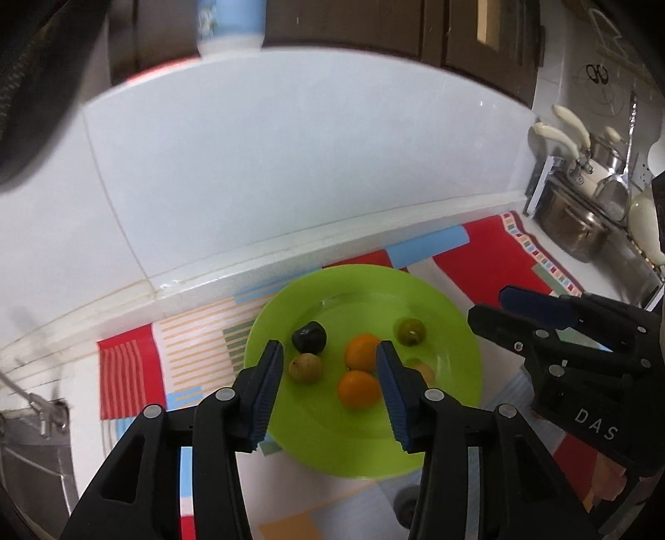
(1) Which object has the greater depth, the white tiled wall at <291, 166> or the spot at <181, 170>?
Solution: the white tiled wall at <291, 166>
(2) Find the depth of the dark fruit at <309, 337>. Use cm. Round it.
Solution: roughly 22 cm
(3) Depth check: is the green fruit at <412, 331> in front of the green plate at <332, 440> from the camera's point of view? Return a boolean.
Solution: false
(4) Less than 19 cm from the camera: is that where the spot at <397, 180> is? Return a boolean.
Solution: false
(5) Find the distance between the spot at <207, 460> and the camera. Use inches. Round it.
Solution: roughly 2 in
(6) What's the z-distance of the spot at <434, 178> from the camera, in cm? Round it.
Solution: roughly 30 cm
